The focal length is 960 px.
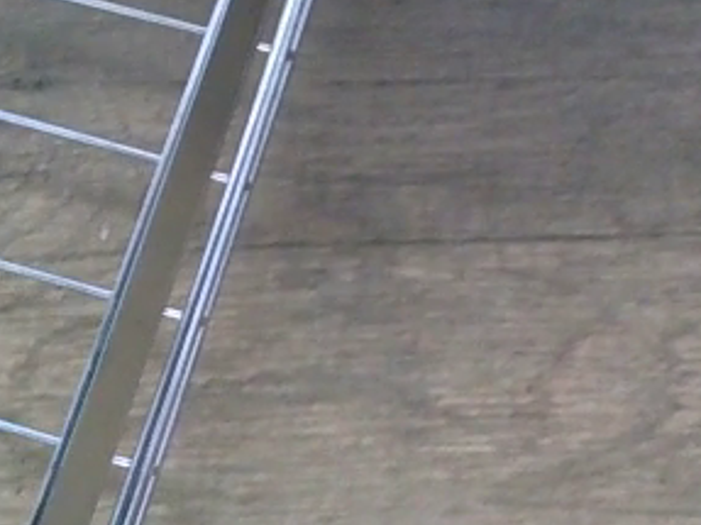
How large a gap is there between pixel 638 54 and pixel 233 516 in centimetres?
14.1

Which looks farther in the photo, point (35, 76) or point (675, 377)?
point (35, 76)

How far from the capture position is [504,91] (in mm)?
224

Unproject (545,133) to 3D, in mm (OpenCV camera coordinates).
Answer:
(46, -31, 221)

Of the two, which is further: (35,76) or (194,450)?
(35,76)

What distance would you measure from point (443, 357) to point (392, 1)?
0.09 metres

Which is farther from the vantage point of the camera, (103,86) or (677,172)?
(103,86)

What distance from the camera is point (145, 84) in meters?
0.23

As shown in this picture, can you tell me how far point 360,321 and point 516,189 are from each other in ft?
0.15

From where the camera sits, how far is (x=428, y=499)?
20.8 centimetres

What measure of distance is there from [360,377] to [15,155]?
99 mm

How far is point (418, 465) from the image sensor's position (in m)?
0.21

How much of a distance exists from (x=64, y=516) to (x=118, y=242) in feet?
0.39

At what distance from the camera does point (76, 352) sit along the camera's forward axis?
22.3 cm

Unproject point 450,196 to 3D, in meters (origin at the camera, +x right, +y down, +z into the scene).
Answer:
(0.024, -0.015, 0.221)

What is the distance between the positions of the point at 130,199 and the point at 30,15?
0.183ft

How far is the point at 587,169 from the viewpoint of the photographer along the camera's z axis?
0.716 ft

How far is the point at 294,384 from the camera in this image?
21.6 cm

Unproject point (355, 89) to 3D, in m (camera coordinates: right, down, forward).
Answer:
(0.002, -0.042, 0.229)

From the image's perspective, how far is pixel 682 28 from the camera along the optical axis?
223mm

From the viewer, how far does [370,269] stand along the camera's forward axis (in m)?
0.22
